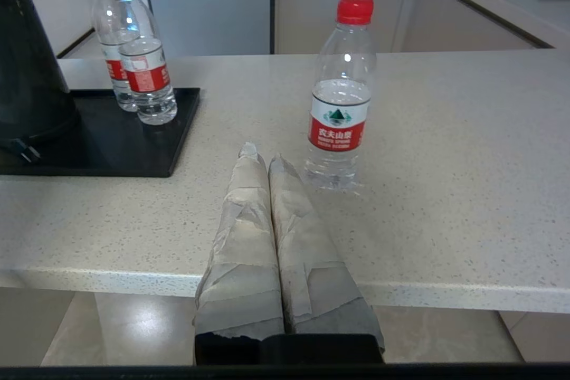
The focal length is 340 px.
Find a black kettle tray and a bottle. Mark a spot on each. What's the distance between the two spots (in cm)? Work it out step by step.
Black kettle tray: at (112, 146), depth ≈ 50.7 cm
Bottle: at (141, 50), depth ≈ 47.6 cm
Gap across the image ≈ 14.1 cm
Depth gap = 50.7 − 47.6 = 3.1 cm
Distance = √(gap across the image² + depth gap²) = √(14.1² + 3.1²) = 14.4 cm
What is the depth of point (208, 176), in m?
0.449
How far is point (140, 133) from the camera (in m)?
0.530
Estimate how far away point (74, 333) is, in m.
1.237
